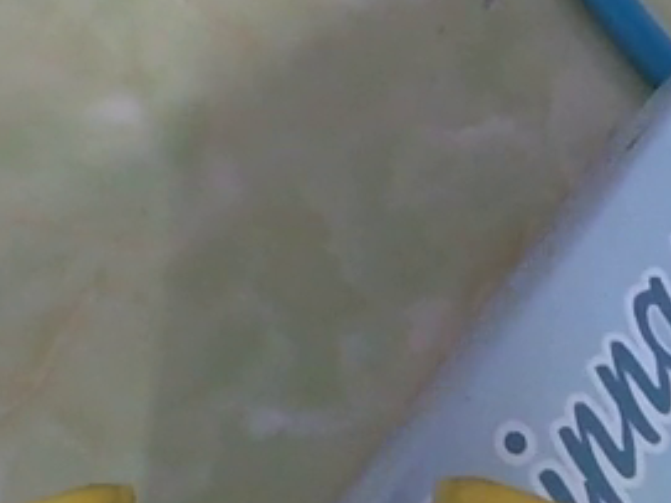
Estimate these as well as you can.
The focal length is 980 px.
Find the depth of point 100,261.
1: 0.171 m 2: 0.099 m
1
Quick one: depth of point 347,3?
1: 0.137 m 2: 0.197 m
2
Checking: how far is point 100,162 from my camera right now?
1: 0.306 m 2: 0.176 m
2
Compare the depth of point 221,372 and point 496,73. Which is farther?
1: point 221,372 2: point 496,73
2
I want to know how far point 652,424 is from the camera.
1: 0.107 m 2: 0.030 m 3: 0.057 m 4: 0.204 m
1
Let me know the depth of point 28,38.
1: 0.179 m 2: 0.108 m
1
